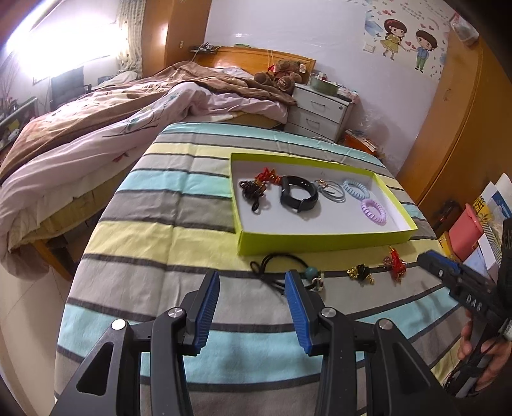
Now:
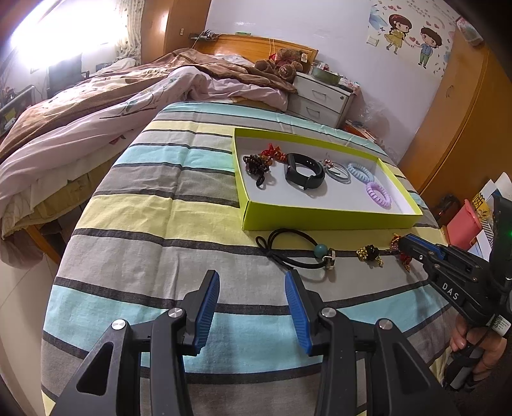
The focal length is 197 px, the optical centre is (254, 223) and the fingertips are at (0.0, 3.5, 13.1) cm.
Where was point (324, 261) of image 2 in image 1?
[313, 283]
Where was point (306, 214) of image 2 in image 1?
[298, 239]
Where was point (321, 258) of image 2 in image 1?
[311, 279]
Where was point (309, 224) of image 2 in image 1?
[301, 248]
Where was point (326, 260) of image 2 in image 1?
[316, 282]
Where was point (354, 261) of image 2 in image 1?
[345, 280]
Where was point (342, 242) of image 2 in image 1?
[334, 262]
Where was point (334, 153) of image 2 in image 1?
[330, 171]
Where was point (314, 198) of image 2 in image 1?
[307, 221]
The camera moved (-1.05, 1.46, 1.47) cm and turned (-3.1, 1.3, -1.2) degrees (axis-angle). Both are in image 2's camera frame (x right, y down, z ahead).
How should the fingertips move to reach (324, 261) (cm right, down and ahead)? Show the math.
In image 1: (313, 283)
Lens distortion: small
With the camera's turn undone = (313, 283) rotated by (3.1, -1.3, 1.2) degrees = (306, 272)
Parallax in x = 306 - 324 = -18 px
Pixels from centre = 306 - 254 = 52 px
Depth = (focal length · move right - pixels from centre · move ahead) / parallax = (197 · (-1.05) - 52 · 1.47) / (-18) = (-206.85 - 76.44) / (-18) = -283.29 / (-18) = 15.7 cm
Right of the camera ≈ 5.9 cm
Down from the camera ≈ 3.2 cm
From the fingertips = (right, down, depth) - fingertips = (5.9, 3.2, 15.7) - (0.0, 3.5, 13.1) = (5.9, -0.3, 2.6) cm
Is that point where the fingertips would close? no
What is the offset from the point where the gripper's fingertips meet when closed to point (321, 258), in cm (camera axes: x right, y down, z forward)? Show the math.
In image 1: (311, 279)
Lens distortion: small
With the camera's turn undone = (311, 279) rotated by (3.1, -1.3, 1.2) degrees = (304, 268)
Parallax in x = 304 - 321 = -17 px
Pixels from centre = 304 - 254 = 50 px
Depth = (focal length · move right - pixels from centre · move ahead) / parallax = (197 · (-1.05) - 50 · 1.47) / (-17) = (-206.85 - 73.5) / (-17) = -280.35 / (-17) = 16.5 cm
Right of the camera ≈ 5.9 cm
Down from the camera ≈ 3.0 cm
From the fingertips = (right, down, depth) - fingertips = (5.9, 3.0, 16.5) - (0.0, 3.5, 13.1) = (5.9, -0.5, 3.4) cm
Is that point where the fingertips would close? no
